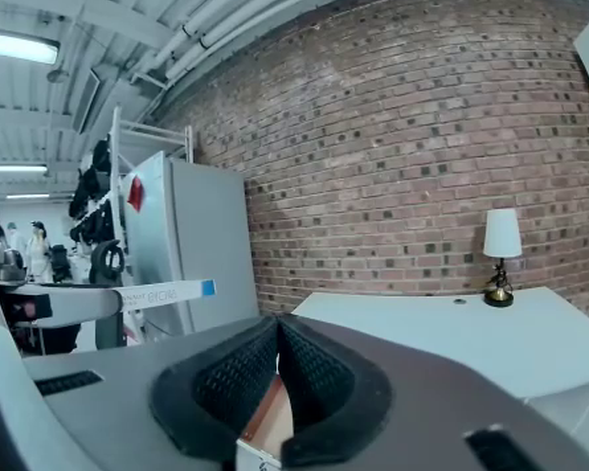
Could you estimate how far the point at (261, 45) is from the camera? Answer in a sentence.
It's 101.1 cm away.
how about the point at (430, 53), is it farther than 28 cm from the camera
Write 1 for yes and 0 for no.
1
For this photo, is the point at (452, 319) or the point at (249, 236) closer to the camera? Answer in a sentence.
The point at (452, 319) is nearer.
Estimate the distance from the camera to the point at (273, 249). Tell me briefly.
Estimated at 120.5 cm.
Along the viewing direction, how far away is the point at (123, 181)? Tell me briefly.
87.2 cm.
